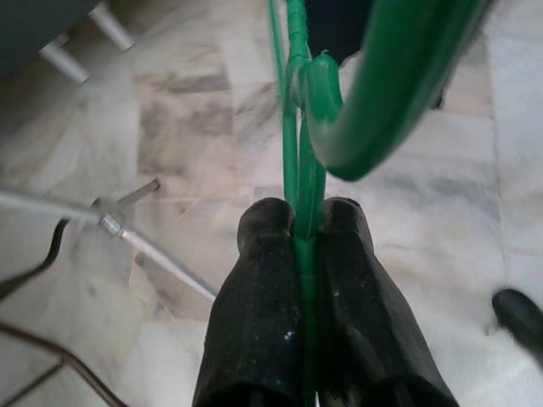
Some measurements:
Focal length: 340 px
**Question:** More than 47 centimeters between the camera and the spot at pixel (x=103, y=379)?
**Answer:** yes

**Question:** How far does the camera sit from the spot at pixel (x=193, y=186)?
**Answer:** around 0.87 meters

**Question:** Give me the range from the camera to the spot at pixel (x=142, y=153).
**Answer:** around 0.94 meters

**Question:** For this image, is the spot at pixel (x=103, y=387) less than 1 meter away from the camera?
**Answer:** yes

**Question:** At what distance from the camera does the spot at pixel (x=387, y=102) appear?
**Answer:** around 0.05 meters

